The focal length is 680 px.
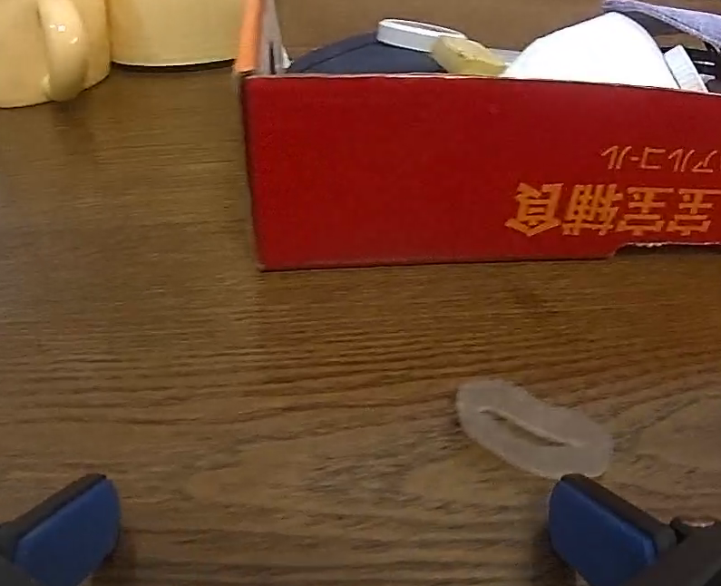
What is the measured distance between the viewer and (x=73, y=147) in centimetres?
32.6

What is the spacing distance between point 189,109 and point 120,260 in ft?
0.506

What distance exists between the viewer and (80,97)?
387 mm

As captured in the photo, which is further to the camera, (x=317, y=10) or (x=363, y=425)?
(x=317, y=10)

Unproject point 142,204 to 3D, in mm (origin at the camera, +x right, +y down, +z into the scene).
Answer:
(-92, -38, 275)

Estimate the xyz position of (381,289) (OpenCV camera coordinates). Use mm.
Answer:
(7, -1, 227)

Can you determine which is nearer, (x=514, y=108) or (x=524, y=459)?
(x=524, y=459)

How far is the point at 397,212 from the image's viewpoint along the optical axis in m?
0.222

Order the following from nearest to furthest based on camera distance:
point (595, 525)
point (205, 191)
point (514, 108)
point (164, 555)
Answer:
point (595, 525), point (164, 555), point (514, 108), point (205, 191)

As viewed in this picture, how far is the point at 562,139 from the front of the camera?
0.686 ft

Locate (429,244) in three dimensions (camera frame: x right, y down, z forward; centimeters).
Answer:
(2.4, -1.7, 23.1)

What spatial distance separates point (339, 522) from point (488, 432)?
0.158ft

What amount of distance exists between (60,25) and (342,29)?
17.0 cm

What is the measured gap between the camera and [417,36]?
279 millimetres

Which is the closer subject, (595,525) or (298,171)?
(595,525)

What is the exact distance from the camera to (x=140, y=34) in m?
0.410

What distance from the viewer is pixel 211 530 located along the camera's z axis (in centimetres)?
15.0

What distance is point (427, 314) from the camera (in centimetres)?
21.7

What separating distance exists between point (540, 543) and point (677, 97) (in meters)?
0.149

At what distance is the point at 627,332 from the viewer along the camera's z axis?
0.212 meters

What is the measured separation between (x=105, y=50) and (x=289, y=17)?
0.128m

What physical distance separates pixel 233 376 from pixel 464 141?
101 mm

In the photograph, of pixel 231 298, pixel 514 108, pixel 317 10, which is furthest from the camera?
pixel 317 10
